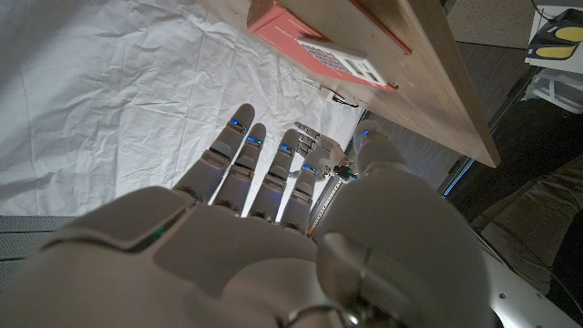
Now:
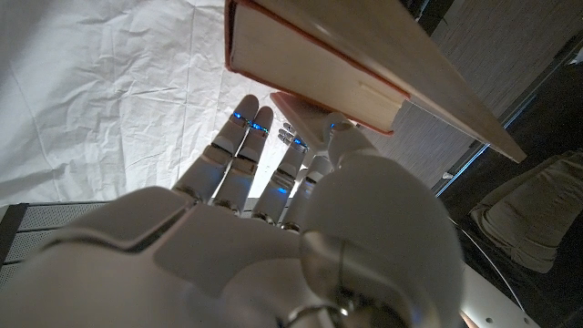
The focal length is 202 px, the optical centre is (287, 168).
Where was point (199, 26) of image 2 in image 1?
[206, 48]
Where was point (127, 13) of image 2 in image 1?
[142, 30]
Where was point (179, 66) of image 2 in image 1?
[184, 81]
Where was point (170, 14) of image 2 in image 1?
[182, 35]
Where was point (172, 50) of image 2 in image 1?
[179, 67]
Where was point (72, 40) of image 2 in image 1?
[86, 49]
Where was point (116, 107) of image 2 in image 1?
[117, 116]
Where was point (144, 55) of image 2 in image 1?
[152, 69]
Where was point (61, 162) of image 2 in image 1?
[48, 171]
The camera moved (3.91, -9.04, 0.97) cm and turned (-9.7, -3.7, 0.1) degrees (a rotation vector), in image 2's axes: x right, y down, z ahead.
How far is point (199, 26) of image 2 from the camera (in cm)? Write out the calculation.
In image 1: (206, 48)
Lens distortion: small, but non-square pixels can throw off triangulation
Depth by eye ≈ 65.6 cm
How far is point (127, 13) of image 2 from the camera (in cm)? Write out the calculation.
In image 1: (142, 30)
Lens distortion: small, but non-square pixels can throw off triangulation
Depth by eye ≈ 56.0 cm
